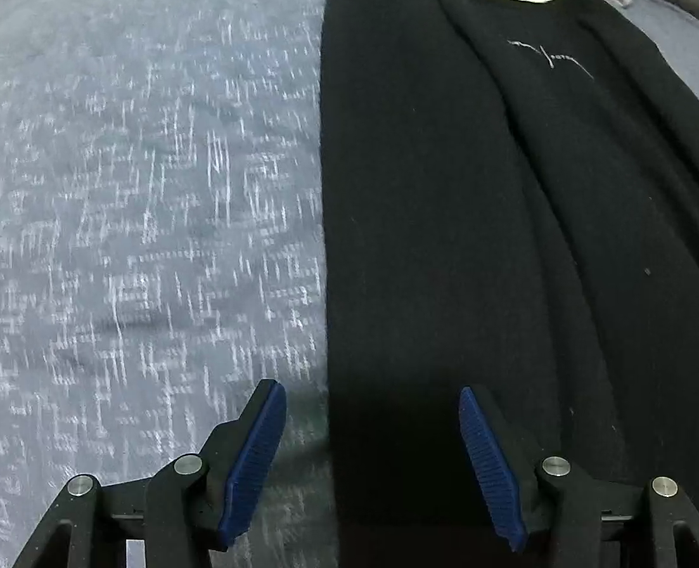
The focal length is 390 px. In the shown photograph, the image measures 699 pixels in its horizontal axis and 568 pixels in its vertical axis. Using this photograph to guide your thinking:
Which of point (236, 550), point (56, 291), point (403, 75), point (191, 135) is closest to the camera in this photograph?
point (236, 550)

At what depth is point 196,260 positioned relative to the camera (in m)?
0.151

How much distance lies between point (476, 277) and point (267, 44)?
19.2 centimetres

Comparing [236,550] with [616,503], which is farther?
[236,550]

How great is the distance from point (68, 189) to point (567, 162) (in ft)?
0.831

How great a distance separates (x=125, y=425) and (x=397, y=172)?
0.157 m

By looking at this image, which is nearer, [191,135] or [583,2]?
[191,135]

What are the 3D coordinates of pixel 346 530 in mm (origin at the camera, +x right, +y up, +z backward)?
(-2, -88, -120)

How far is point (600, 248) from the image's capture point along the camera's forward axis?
0.159m

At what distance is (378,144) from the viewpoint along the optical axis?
17.9cm

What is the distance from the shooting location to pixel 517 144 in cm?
18.4

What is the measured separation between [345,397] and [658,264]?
0.168 m

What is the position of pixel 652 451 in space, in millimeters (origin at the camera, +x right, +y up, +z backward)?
(137, -77, -126)

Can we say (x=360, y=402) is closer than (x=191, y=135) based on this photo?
Yes

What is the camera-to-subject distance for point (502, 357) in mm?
140

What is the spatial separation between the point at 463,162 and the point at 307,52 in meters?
0.125

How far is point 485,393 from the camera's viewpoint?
0.332 feet

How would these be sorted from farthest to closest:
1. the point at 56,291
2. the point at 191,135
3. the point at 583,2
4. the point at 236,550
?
the point at 583,2, the point at 191,135, the point at 56,291, the point at 236,550

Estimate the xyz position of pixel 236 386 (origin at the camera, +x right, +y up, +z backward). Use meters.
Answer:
(-0.042, -0.038, -0.137)

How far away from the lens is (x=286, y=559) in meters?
0.113

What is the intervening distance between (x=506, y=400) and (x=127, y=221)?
0.174 meters

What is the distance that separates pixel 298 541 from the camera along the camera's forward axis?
11.7 centimetres

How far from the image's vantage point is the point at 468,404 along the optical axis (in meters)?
0.101
